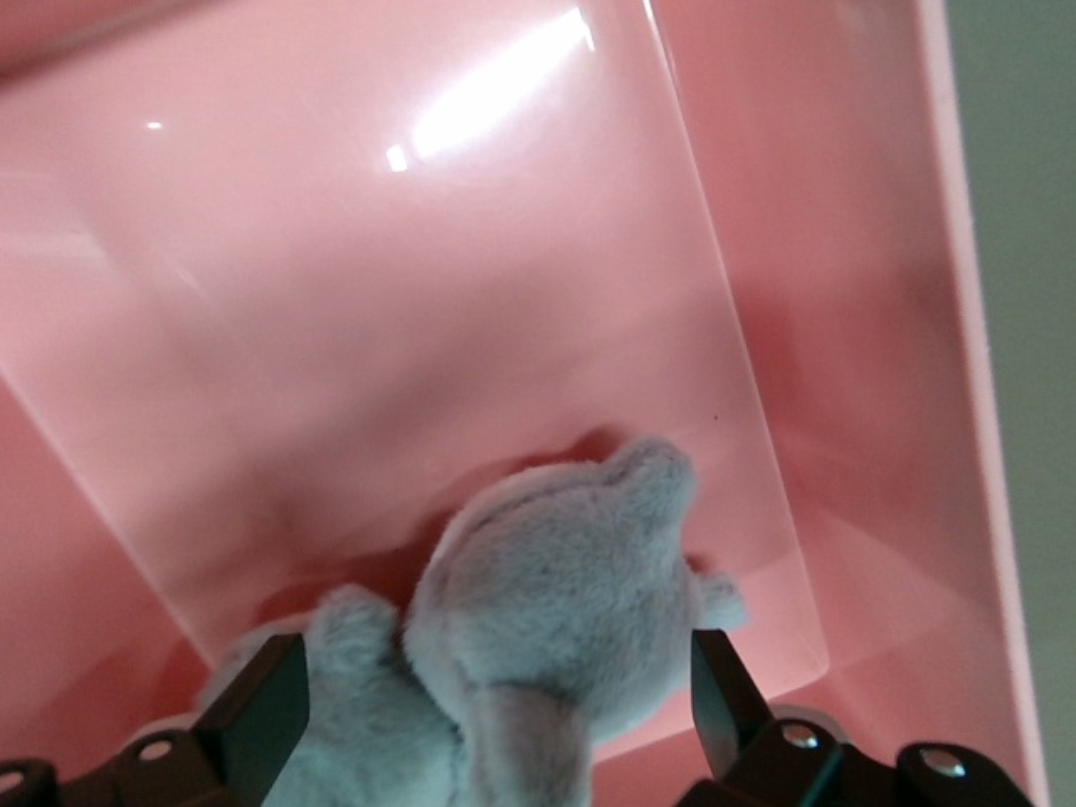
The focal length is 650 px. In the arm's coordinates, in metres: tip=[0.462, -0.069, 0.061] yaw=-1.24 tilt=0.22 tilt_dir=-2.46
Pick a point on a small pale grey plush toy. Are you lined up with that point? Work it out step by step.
Small pale grey plush toy: pixel (559, 606)
Where the gripper would land: (499, 643)
Error right in the picture ≈ 0.015 m
Error up in the picture ≈ 0.012 m
Picture right, in the arm's axes = (cos(yaw), sin(yaw)) = (cos(-1.24), sin(-1.24)) = (0.325, -0.946)
Picture up, in the arm's axes = (-sin(yaw), cos(yaw)) = (0.946, 0.325)
Move = error right × picture right + error up × picture up = 0.015 × (0.325, -0.946) + 0.012 × (0.946, 0.325) = (0.016, -0.010) m
New position = tip + move = (0.462, -0.069) + (0.016, -0.010) = (0.478, -0.079) m
Length of the move = √(0.016² + (-0.010)²) = 0.019 m
Lined up (within 0.02 m)? 0.019 < 0.02, so yes
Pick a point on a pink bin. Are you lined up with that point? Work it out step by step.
Pink bin: pixel (348, 261)
Where the gripper would land: (499, 643)
Error right in the picture ≈ -0.040 m
Error up in the picture ≈ 0.089 m
Picture right, in the arm's axes = (cos(yaw), sin(yaw)) = (cos(-1.24), sin(-1.24)) = (0.325, -0.946)
Picture up, in the arm's axes = (-sin(yaw), cos(yaw)) = (0.946, 0.325)
Move = error right × picture right + error up × picture up = -0.040 × (0.325, -0.946) + 0.089 × (0.946, 0.325) = (0.071, 0.067) m
New position = tip + move = (0.462, -0.069) + (0.071, 0.067) = (0.533, -0.002) m
Length of the move = √(0.071² + 0.067²) = 0.098 m
Lined up (within 0.02 m)? 0.098 ≥ 0.02, so no
